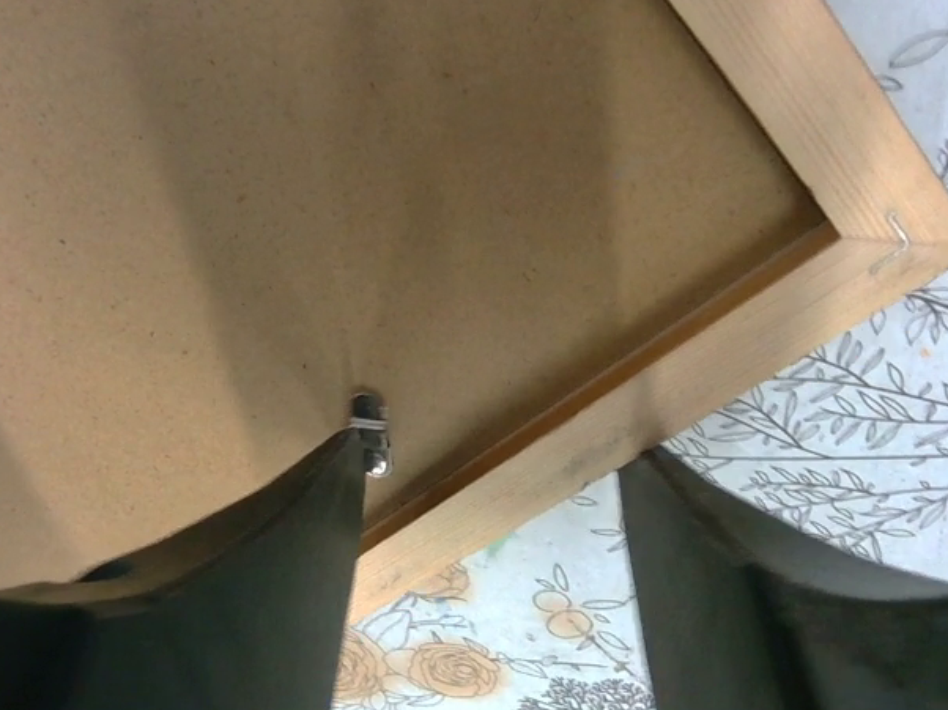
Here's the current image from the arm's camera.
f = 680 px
Query: Exercise: find the lateral displacement from the fingertips to the small metal clip located at (366, 402). Give it in m. Use signs: + is right.
Result: -0.027
